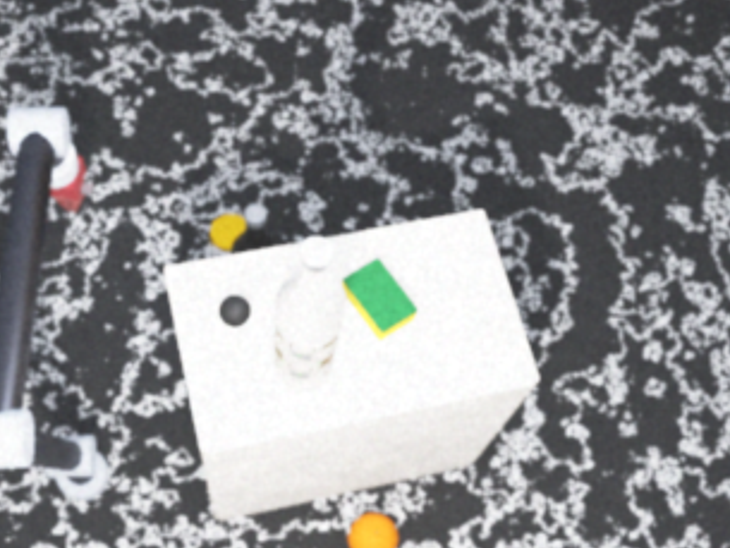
**Where along the depth axis is the surface at x=235, y=515, counting from the camera? Answer in a sentence.**
The z-distance from the camera to the surface at x=235, y=515 is 149cm.

**Between the surface at x=281, y=465 and the sponge at x=379, y=300, how far is it? Answer in a sentence.**
Between the sponge at x=379, y=300 and the surface at x=281, y=465, the distance is 26cm.

**Work out which of the surface at x=278, y=195 and the surface at x=257, y=264 is closer to the camera. Answer in a sentence.**
The surface at x=278, y=195 and the surface at x=257, y=264 differ in depth, and the closer of them is the surface at x=257, y=264.

**Estimate the real-world distance between the surface at x=319, y=458 and the surface at x=257, y=264. Answer in a sentence.**
A straight line from the surface at x=319, y=458 to the surface at x=257, y=264 would be 27cm long.

**camera to the sponge at x=379, y=300 distance pls
Answer in a sentence.**
The sponge at x=379, y=300 appears at a camera distance of 121cm.

**nearer the camera? the surface at x=319, y=458 or the surface at x=288, y=515
Answer in a sentence.**
Of the surface at x=319, y=458 and the surface at x=288, y=515, the lower depth value goes to the surface at x=319, y=458.

**Report the depth value at the surface at x=281, y=465. Answer in a sentence.**
The depth of the surface at x=281, y=465 is 128cm.

